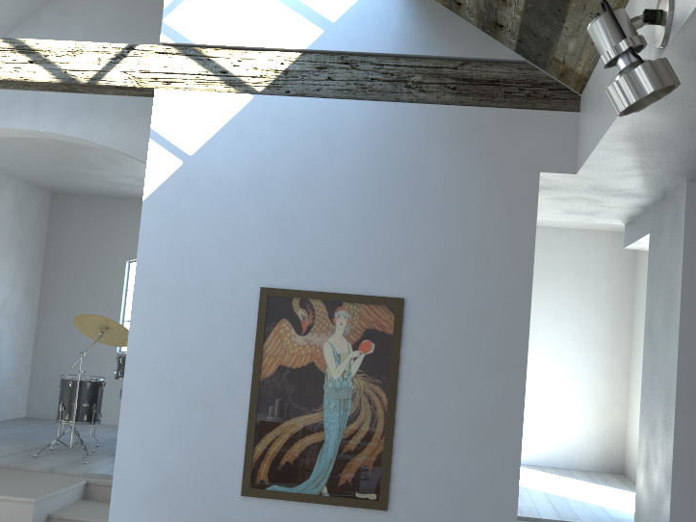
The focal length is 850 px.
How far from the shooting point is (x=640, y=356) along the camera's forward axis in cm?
970

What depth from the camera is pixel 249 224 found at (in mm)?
4416

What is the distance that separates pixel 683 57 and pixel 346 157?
2140 mm

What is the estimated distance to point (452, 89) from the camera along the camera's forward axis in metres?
4.38

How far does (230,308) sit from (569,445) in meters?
7.05

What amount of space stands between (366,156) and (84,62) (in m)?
1.62

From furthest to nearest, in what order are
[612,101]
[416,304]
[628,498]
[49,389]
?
[49,389], [628,498], [416,304], [612,101]

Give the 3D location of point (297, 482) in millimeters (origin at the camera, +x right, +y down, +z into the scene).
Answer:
(-248, 1103, 4250)

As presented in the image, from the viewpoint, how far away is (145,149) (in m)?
5.87

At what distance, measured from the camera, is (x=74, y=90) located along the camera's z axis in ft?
15.6

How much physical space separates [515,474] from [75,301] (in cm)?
836

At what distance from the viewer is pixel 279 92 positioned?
14.7 feet

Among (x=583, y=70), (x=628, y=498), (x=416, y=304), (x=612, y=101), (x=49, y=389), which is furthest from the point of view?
(x=49, y=389)

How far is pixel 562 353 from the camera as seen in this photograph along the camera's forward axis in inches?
410

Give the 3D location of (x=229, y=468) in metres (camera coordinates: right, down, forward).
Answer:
(-0.59, 1.04, 4.31)

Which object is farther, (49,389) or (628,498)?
(49,389)

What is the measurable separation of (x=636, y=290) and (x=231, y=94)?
711cm

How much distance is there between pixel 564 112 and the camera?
4.28m

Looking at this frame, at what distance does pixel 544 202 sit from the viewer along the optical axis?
5107mm

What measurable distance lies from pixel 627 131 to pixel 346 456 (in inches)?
81.0

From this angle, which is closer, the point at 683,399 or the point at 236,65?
the point at 683,399

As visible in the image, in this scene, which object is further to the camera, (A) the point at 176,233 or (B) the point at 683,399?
(A) the point at 176,233

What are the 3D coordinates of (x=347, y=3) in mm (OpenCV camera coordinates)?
(-4, -1347, 4474)
